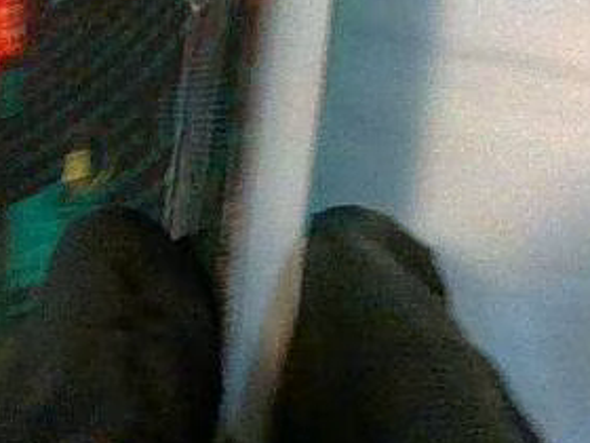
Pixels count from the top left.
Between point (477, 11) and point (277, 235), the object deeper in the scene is point (477, 11).
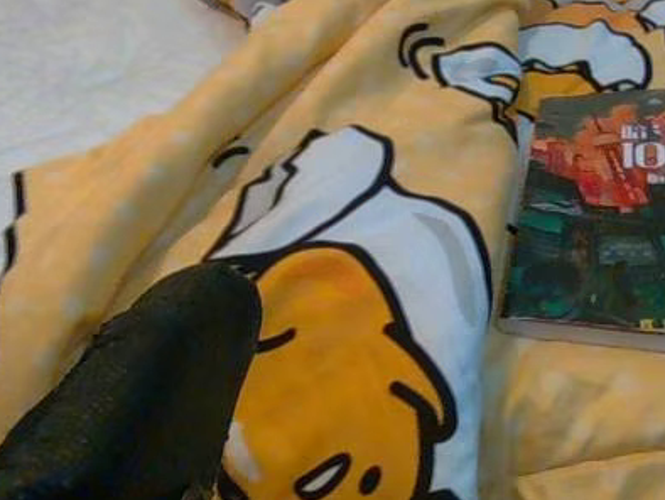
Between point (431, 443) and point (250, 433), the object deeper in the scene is point (250, 433).
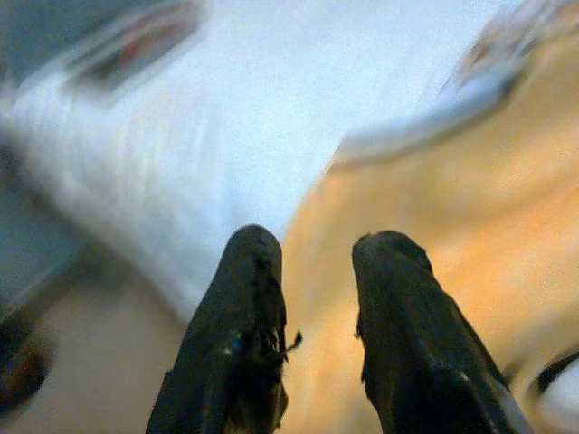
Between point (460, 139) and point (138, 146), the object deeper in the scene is point (138, 146).
